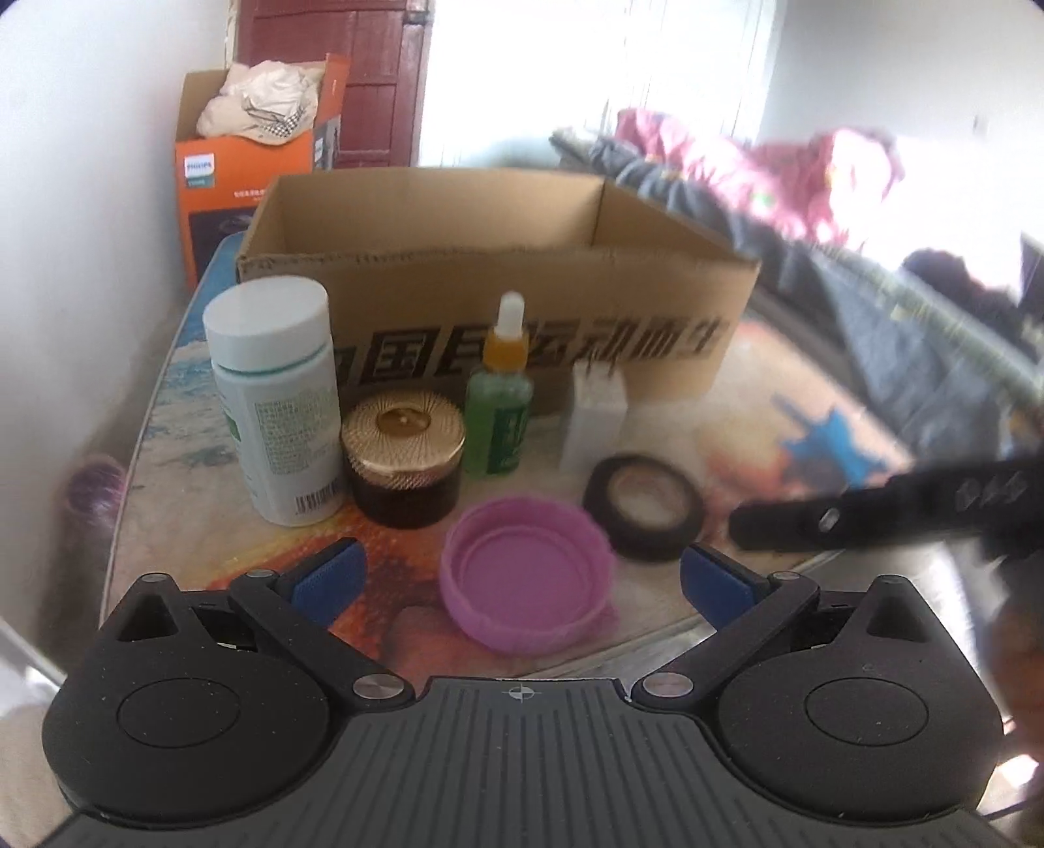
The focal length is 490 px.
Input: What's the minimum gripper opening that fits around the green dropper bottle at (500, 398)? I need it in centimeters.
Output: about 3.0cm
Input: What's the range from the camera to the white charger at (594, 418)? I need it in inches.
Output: about 9.4in
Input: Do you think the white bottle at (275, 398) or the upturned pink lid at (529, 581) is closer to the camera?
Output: the white bottle
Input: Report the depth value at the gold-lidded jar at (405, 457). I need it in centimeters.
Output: about 19.7cm
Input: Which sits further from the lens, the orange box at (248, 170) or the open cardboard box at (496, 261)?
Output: the orange box
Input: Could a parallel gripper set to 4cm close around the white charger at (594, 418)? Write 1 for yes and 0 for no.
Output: 1
